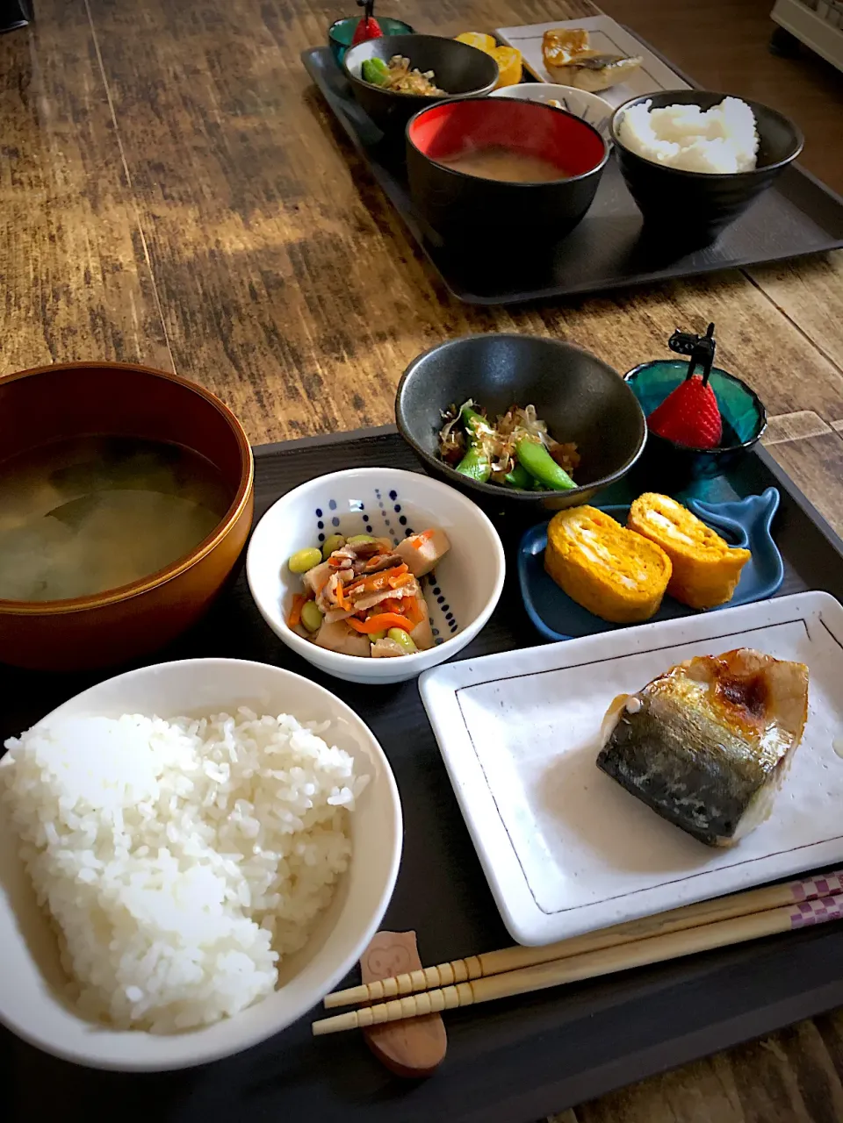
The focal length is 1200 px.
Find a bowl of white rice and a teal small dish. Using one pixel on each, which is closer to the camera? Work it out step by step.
Bowl of white rice: at (701, 157), depth ~ 67.2 cm
Teal small dish: at (718, 517), depth ~ 53.9 cm
Comparison: 53.9 < 67.2
Closer: teal small dish
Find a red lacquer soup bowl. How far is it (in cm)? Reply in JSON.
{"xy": [504, 154], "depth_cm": 71.3}
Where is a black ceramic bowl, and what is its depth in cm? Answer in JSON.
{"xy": [524, 382], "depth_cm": 56.2}
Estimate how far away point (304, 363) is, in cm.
64.3
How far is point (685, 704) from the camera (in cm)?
45.2
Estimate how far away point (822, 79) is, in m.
0.977
